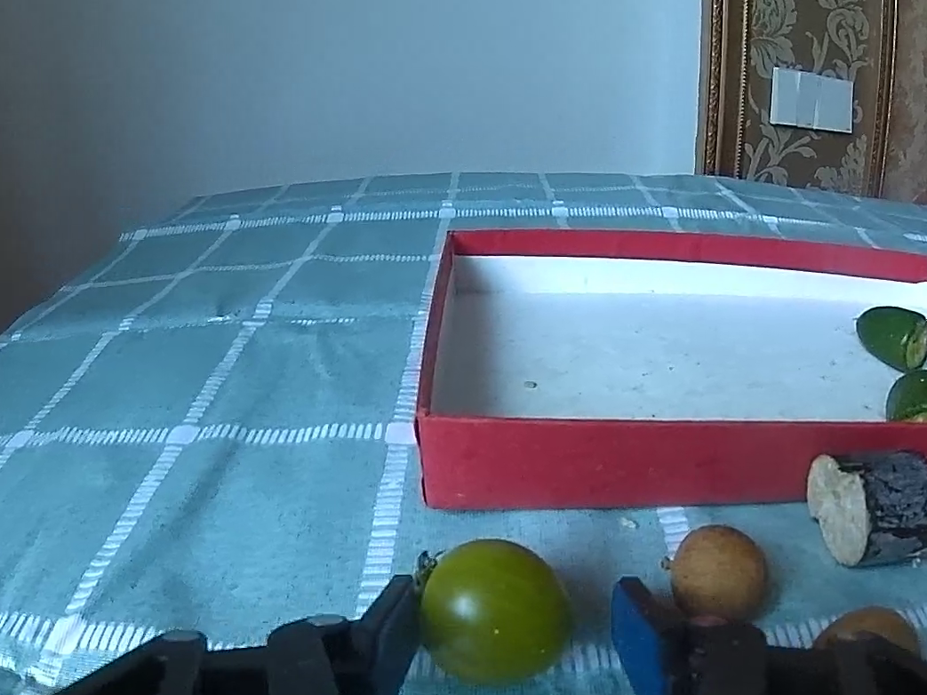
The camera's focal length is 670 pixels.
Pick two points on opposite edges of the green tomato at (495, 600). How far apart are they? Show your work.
Physical size: about 3.3 cm
Edge pixels: (491, 539), (502, 685)
Size in pixels = sqrt((502 - 491)^2 + (685 - 539)^2) = 146 px
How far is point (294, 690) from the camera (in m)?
0.079
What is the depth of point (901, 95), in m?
0.954
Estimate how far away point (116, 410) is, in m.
0.255
